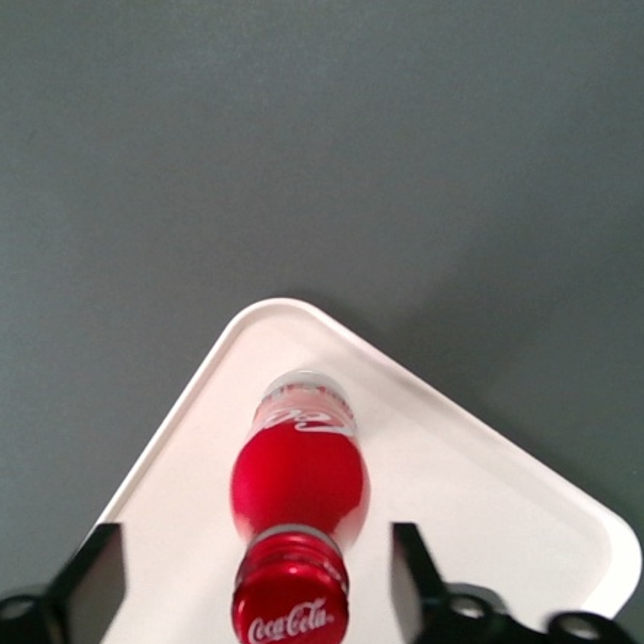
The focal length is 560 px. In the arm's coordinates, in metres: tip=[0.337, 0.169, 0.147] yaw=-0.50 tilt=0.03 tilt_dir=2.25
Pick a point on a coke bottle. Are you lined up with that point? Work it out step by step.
Coke bottle: at (298, 473)
Where the gripper would land: (250, 542)
Offset right in the picture ≈ 0.014 m
Offset up in the picture ≈ 0.009 m
Picture right, in the arm's axes = (cos(yaw), sin(yaw)) = (cos(-0.50), sin(-0.50)) = (0.878, -0.479)
Picture up, in the arm's axes = (-sin(yaw), cos(yaw)) = (0.479, 0.878)
Move = offset right × picture right + offset up × picture up = 0.014 × (0.878, -0.479) + 0.009 × (0.479, 0.878) = (0.017, 0.001) m
Goal = tip + move = (0.337, 0.169) + (0.017, 0.001) = (0.354, 0.170) m
Length of the move = √(0.017² + 0.001²) = 0.017 m
Lined up (within 0.02 m)? 0.017 < 0.02, so yes
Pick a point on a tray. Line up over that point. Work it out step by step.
Tray: at (468, 494)
Where the gripper would land: (250, 542)
Offset right in the picture ≈ 0.106 m
Offset up in the picture ≈ -0.049 m (measured parallel to the ground, though from here the point appears above the landing spot)
Picture right, in the arm's axes = (cos(yaw), sin(yaw)) = (cos(-0.50), sin(-0.50)) = (0.878, -0.479)
Picture up, in the arm's axes = (-sin(yaw), cos(yaw)) = (0.479, 0.878)
Move = offset right × picture right + offset up × picture up = 0.106 × (0.878, -0.479) + (-0.049) × (0.479, 0.878) = (0.070, -0.094) m
Goal = tip + move = (0.337, 0.169) + (0.070, -0.094) = (0.407, 0.075) m
Length of the move = √(0.070² + (-0.094)²) = 0.117 m
Lined up before moving (within 0.02 m)? 0.117 ≥ 0.02, so no
